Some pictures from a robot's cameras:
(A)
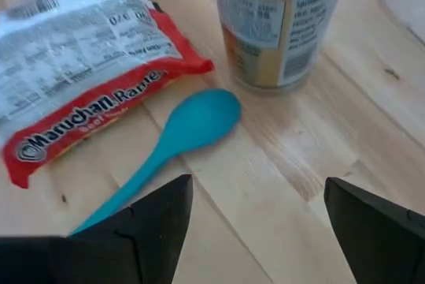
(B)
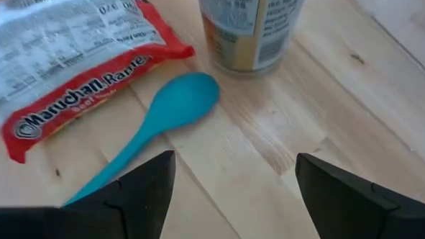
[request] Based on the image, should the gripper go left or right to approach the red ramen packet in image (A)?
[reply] Left.
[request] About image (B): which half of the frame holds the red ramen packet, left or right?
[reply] Left.
